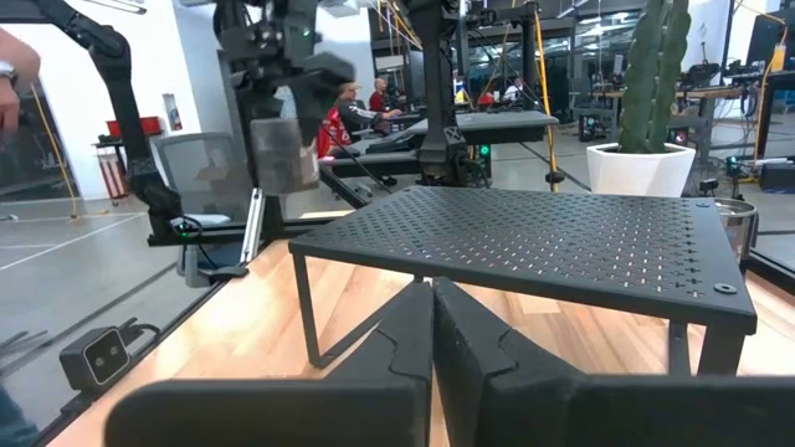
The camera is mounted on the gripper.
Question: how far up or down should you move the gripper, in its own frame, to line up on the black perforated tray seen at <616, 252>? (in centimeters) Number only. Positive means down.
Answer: 5.6

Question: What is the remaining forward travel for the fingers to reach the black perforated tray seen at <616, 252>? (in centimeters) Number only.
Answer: 15.2

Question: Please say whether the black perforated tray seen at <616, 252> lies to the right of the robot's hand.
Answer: Yes.

